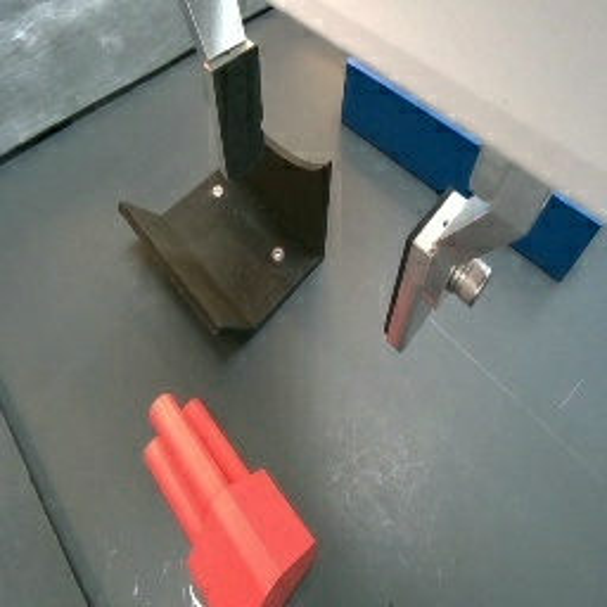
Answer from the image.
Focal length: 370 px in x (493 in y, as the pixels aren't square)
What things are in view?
Red pronged part, black angled fixture, blue board, gripper fingers
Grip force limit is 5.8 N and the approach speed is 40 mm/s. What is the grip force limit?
5.8 N
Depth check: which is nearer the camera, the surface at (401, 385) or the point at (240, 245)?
The surface at (401, 385), by the look of it.
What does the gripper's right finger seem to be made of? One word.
Metal
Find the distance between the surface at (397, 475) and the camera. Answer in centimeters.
It's 23.0 cm away.
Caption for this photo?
A robot gripper hovers over a grey surface holding a red pronged part, a black angled fixture and a blue board.
